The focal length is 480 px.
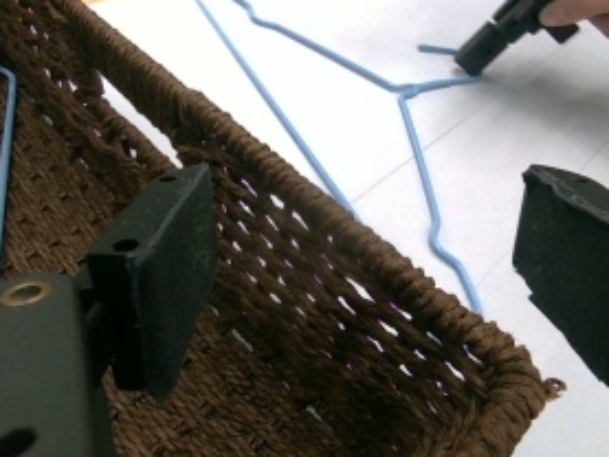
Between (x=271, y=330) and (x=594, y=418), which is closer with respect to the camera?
(x=271, y=330)

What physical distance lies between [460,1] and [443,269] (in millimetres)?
357

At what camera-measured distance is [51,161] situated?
0.976ft

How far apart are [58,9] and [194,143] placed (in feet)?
0.324

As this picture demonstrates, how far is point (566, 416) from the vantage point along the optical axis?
0.224 meters

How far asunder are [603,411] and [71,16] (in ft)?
1.021

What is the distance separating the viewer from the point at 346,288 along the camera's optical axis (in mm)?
149

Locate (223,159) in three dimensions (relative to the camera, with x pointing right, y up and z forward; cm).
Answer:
(-2.9, 2.5, 17.3)

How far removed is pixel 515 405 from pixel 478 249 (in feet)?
0.642

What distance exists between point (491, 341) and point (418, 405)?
0.042 meters

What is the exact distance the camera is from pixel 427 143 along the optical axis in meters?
0.346

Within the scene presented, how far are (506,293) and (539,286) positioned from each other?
0.178 meters

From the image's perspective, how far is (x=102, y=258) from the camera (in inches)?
3.04

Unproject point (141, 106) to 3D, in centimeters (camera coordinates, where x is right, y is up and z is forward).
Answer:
(-6.6, 5.0, 20.1)

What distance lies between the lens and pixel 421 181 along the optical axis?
321 millimetres

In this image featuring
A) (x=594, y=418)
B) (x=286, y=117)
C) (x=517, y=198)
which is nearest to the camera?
(x=594, y=418)

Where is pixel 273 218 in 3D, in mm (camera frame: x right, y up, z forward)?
(-10, 3, 167)

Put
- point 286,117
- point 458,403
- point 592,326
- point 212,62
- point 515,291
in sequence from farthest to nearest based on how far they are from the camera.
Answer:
point 212,62 > point 286,117 > point 515,291 > point 458,403 > point 592,326

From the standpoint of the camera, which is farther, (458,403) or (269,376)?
(269,376)

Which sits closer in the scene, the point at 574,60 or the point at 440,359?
the point at 440,359

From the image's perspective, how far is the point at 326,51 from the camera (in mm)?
409

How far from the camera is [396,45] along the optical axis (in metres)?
0.428

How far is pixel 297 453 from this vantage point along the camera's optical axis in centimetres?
20.2
